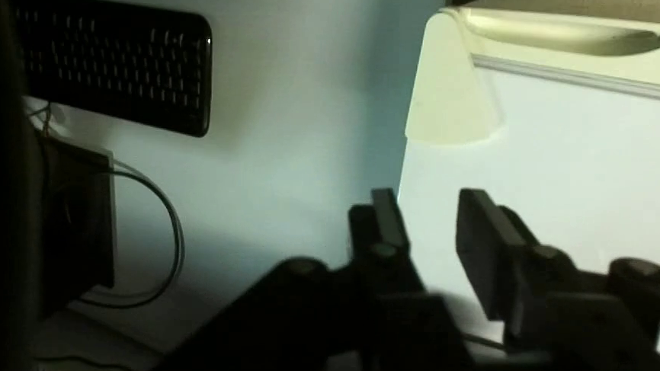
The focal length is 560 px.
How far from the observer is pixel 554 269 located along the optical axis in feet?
0.409

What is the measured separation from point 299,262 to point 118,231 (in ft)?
2.844

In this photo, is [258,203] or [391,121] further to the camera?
[258,203]

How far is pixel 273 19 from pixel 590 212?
1.350ft

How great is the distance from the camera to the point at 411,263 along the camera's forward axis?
12.7 cm

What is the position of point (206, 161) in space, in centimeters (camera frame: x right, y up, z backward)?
(-17.3, 3.3, -78.7)

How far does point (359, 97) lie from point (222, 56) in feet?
0.631

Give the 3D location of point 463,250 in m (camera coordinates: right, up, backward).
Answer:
(0.040, -0.019, -0.168)

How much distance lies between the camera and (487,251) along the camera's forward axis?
146mm

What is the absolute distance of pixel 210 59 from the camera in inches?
28.20

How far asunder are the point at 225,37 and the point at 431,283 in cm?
39.7

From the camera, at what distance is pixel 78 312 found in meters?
1.016

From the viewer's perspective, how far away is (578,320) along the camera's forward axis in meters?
0.100

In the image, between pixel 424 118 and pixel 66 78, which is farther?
pixel 66 78

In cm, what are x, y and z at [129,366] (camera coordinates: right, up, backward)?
(-32.7, -29.5, -91.8)

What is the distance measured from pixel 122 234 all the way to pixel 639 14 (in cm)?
78.0

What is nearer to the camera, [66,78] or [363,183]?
[363,183]

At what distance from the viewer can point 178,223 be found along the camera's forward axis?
0.850 m

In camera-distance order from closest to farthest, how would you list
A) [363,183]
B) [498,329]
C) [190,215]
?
1. [498,329]
2. [363,183]
3. [190,215]

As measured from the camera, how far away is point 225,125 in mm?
750

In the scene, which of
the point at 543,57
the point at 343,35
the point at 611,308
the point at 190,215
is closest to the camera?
the point at 611,308

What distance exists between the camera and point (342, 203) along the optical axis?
2.337 feet

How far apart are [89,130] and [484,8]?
65.1 centimetres
